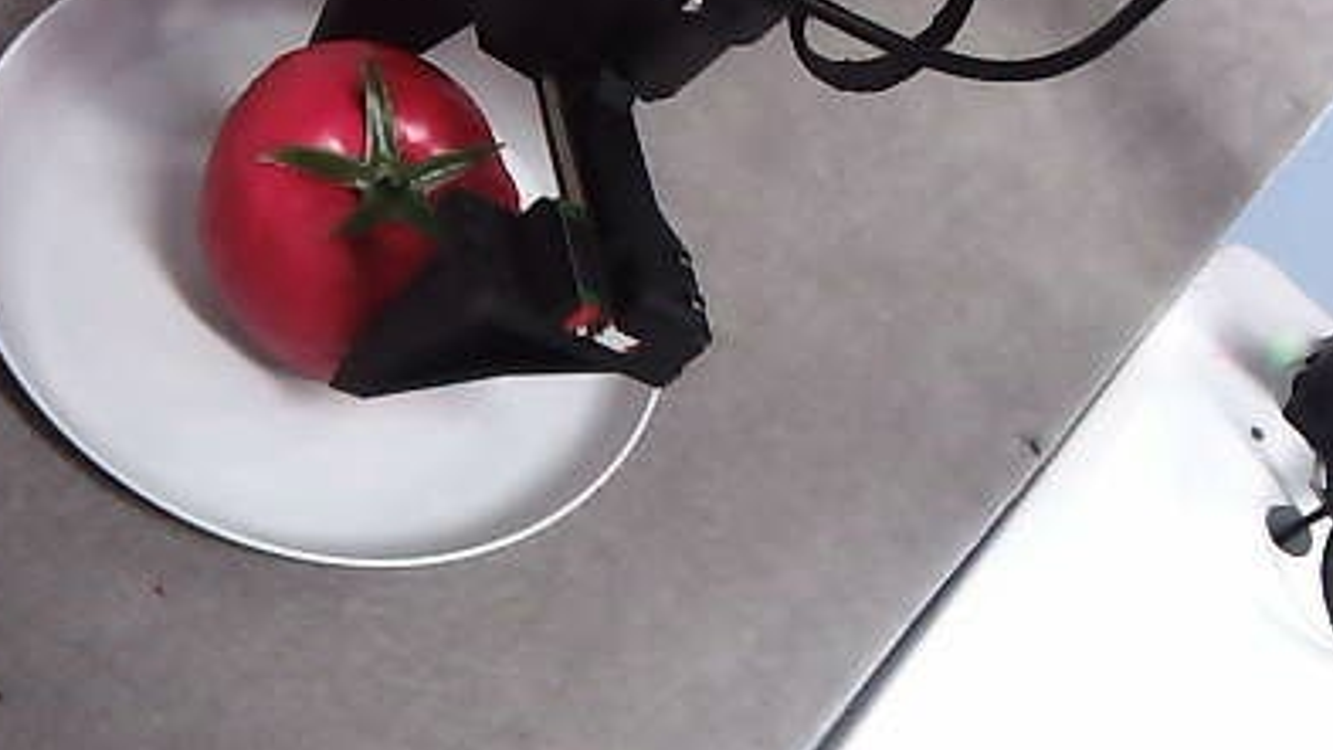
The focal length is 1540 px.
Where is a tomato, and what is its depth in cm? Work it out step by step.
Location: (334, 161)
Endpoints: (221, 291), (453, 83)
Size in the image = √((453 - 221)² + (291 - 83)²) = 312 px
Actual size ≈ 7.5 cm
Depth = focal length · actual size / size in the image = 1540 · 7.5 / 312 = 37.0 cm
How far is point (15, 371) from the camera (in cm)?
35.9
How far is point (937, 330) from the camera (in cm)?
50.9
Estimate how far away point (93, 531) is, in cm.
36.6
